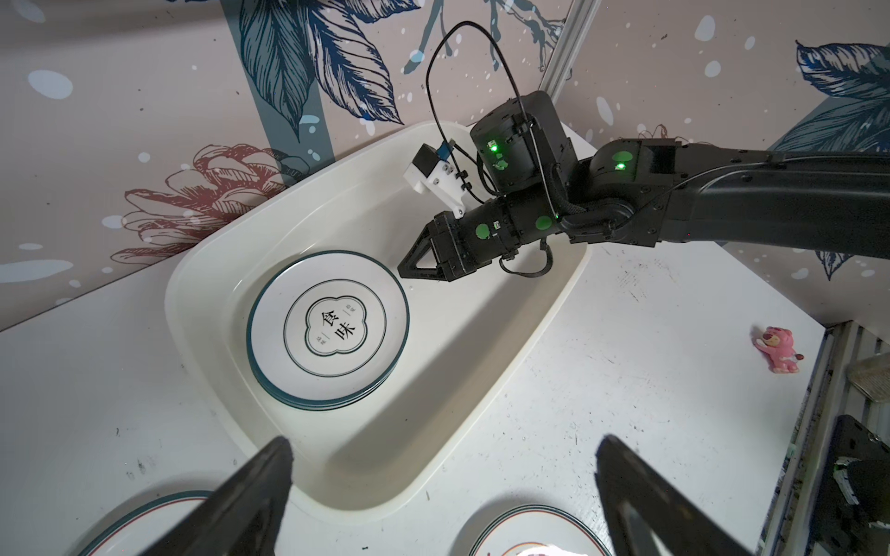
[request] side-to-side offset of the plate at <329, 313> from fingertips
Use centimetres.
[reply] Estimate: 13.6 cm to the left.
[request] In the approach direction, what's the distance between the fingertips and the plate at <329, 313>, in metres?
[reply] That'd be 0.264 m.
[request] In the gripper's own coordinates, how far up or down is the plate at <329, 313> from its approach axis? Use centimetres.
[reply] Go 12.9 cm down.
